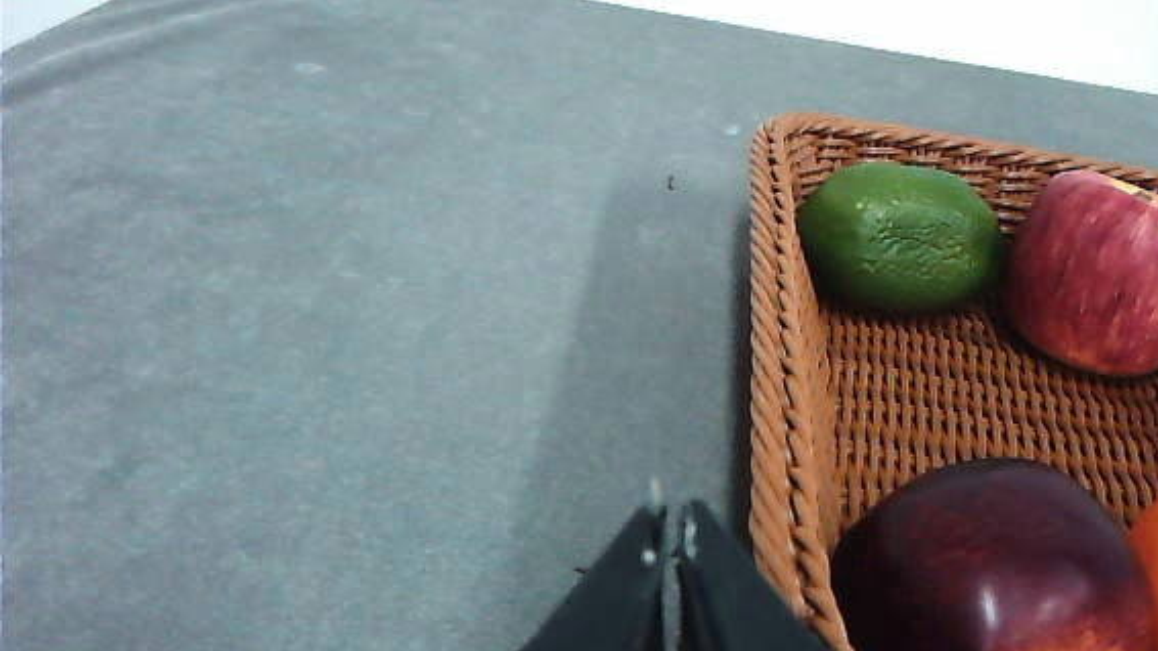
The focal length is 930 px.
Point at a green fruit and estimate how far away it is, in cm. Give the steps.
Position in the image: (901, 232)
Endpoints: (894, 311), (904, 164)
Size in the image = sqrt((904 - 894)^2 + (311 - 164)^2) = 147 px
Physical size ≈ 5.6 cm
Depth = focal length * physical size / size in the image = 930 * 5.6 / 147 = 35.4 cm
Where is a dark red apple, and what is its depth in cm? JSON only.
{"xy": [995, 592], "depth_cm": 19.1}
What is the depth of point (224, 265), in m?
0.356
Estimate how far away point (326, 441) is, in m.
0.288
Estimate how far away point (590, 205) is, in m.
0.440
